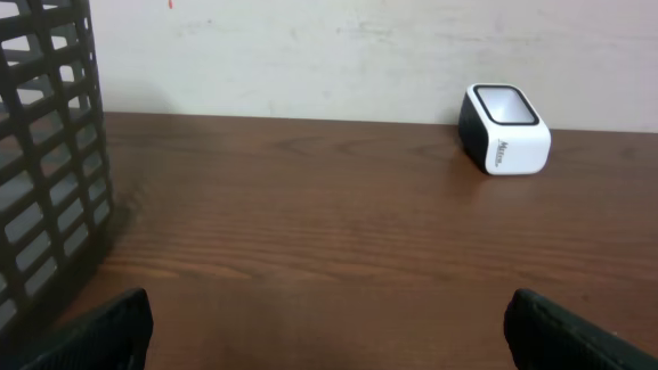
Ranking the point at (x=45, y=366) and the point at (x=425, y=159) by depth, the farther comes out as the point at (x=425, y=159).
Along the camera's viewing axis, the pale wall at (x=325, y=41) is 53.9 cm out.
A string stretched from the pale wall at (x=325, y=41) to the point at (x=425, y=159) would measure 22.5 cm.
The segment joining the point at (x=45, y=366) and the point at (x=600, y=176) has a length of 60.3 cm.
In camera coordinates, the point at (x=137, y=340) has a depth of 9.0 cm.
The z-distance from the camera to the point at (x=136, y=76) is 55.3 cm.
